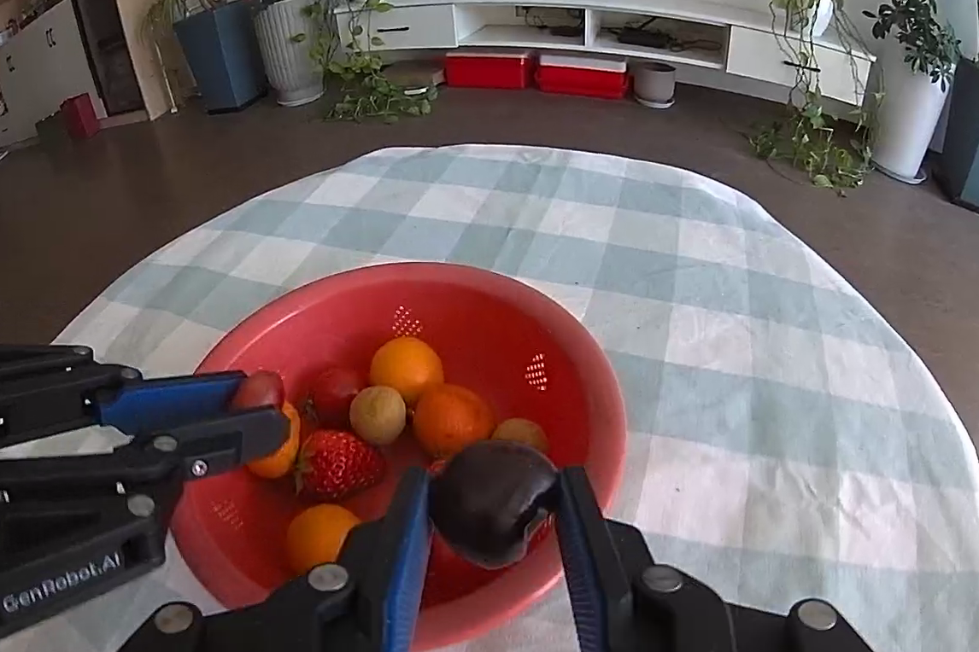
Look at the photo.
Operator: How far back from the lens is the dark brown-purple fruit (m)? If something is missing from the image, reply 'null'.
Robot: around 0.108 m
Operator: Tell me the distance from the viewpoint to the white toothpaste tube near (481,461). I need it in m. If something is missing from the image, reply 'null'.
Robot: null
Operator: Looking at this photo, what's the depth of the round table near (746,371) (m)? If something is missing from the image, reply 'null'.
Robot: around 0.281 m
